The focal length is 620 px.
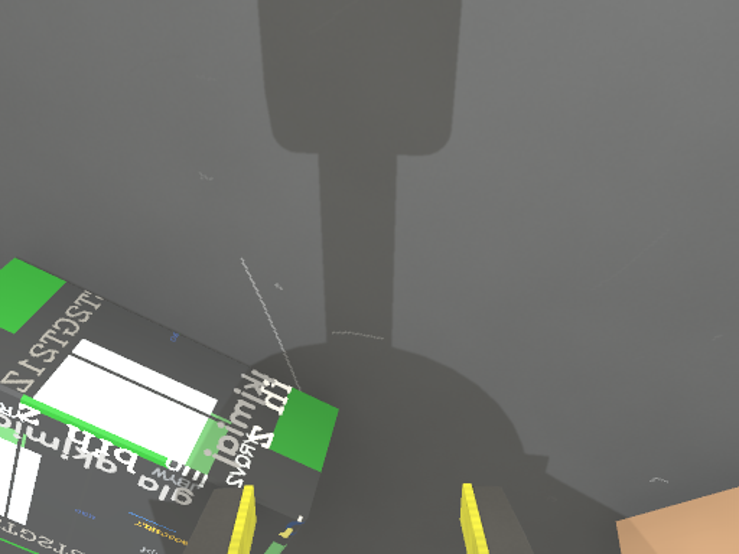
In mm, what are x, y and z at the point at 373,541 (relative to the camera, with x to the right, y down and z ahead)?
(1, 87, 203)

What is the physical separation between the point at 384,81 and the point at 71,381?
9.5 centimetres

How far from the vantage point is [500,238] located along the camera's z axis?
0.130 metres

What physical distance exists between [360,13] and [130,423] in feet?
0.326

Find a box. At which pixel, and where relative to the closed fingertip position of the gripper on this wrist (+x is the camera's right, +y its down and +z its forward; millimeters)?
(137, 429), offset (-49, -16, -1)

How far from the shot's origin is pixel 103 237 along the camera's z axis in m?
0.149

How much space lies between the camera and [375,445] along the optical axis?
6.89 inches

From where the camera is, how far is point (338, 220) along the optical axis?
0.134m

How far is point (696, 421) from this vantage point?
15.0 centimetres

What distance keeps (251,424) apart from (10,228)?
77 millimetres

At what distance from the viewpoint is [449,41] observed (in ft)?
0.358

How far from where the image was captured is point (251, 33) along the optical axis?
0.376 ft

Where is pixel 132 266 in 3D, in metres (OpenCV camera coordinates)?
(-0.059, -0.003, 0.152)

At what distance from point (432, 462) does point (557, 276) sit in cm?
7.1

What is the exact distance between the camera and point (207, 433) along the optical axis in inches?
5.71

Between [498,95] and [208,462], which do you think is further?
[208,462]

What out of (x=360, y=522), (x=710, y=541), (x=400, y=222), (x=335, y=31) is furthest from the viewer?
(x=360, y=522)
